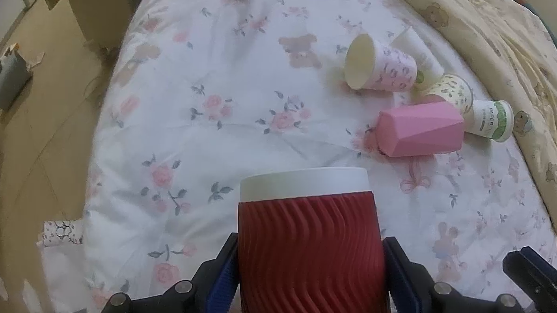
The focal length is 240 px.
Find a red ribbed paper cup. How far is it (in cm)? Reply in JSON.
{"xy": [314, 293], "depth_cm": 8.0}
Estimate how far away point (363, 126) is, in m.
0.268
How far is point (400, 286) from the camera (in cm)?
8.6
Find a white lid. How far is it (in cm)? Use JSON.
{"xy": [327, 179], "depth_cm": 9.2}
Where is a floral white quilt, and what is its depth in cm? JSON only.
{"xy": [228, 85], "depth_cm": 22.8}
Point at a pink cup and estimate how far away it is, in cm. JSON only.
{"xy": [375, 66], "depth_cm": 23.2}
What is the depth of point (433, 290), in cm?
7.3
